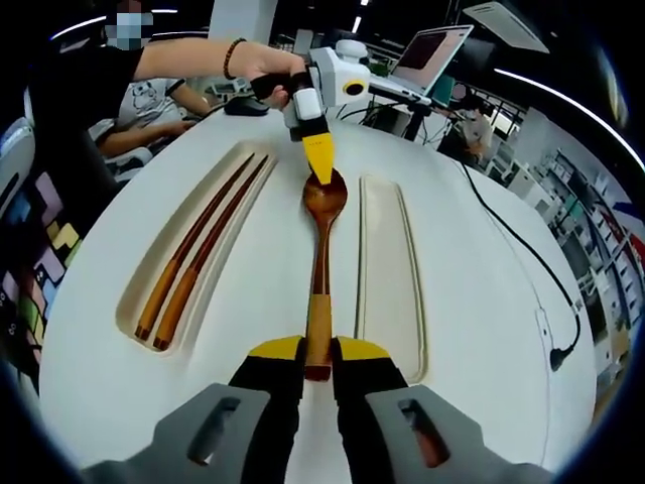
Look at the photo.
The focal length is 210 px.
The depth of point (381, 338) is 13.1cm.
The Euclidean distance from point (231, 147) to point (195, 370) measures 25.5cm.
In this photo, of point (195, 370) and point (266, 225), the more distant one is point (266, 225).
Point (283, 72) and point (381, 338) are 26.4cm apart.
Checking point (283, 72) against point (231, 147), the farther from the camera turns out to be point (231, 147).
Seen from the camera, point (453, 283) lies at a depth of 17.6cm.
